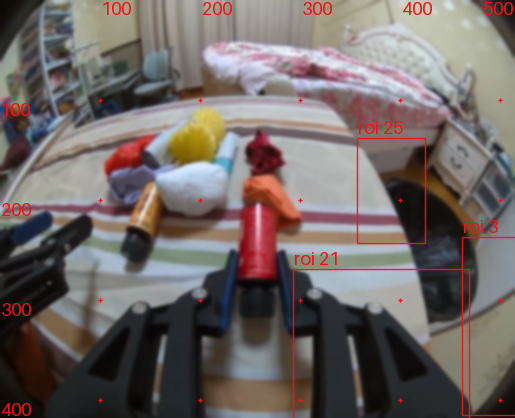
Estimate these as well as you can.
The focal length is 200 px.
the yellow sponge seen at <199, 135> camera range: 16.8 centimetres
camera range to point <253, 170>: 17.7 centimetres
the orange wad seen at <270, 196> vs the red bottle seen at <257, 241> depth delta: 3.8 centimetres
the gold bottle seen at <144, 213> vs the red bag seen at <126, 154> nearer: The gold bottle
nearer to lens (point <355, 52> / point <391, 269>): Point <391, 269>
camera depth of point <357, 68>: 97.6 centimetres
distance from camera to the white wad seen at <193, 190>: 14.0 centimetres
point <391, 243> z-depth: 14.6 centimetres
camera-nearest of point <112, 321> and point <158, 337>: Point <158, 337>
